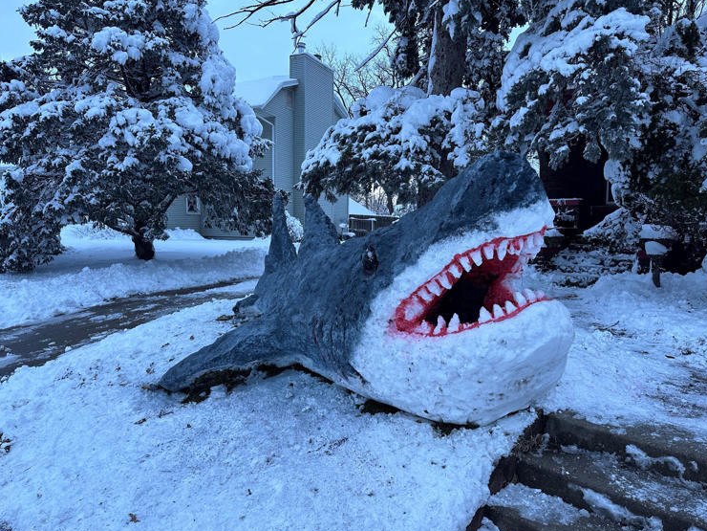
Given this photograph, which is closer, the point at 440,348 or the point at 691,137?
the point at 440,348

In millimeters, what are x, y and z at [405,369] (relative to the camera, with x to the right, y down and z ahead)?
(266, 533, 2221)

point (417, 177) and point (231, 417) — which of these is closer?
point (231, 417)

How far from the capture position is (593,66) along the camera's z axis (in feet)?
14.0

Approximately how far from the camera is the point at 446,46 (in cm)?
669

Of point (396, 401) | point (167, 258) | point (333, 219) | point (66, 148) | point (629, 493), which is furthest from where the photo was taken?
point (333, 219)

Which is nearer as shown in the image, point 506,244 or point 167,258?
point 506,244

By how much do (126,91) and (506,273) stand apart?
10.4 meters

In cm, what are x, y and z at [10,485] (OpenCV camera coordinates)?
(-181, 116, 228)

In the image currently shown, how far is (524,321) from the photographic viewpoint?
77.3 inches

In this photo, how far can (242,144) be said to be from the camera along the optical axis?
30.3 feet

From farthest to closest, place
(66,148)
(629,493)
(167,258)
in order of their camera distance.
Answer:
(167,258) > (66,148) > (629,493)

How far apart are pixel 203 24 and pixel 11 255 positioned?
6.36 meters

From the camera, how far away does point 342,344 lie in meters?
2.53

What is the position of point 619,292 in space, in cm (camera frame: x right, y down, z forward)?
(321, 32, 527)

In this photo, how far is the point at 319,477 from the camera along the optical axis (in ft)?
7.08

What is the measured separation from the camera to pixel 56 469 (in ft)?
7.81

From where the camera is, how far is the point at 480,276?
8.32 feet

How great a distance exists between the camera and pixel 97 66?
30.0ft

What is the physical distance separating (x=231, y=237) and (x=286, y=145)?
527cm

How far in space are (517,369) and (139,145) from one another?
788 centimetres

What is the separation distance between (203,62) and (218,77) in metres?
0.72

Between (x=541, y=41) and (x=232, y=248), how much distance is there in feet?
37.9
